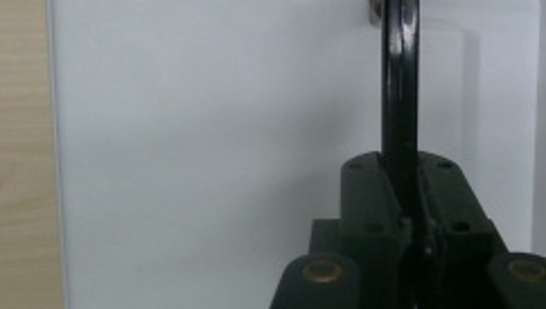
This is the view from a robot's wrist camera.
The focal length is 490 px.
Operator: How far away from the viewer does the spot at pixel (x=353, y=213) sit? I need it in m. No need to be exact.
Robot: 0.08 metres.
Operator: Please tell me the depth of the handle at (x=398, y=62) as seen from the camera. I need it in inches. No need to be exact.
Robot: 4 inches.
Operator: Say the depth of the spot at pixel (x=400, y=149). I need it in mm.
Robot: 98 millimetres.
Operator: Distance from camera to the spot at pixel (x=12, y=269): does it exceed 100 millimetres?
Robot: Yes.
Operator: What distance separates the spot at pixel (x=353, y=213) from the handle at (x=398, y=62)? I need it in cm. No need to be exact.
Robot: 3 centimetres.
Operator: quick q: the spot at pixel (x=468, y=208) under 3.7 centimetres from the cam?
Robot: No.
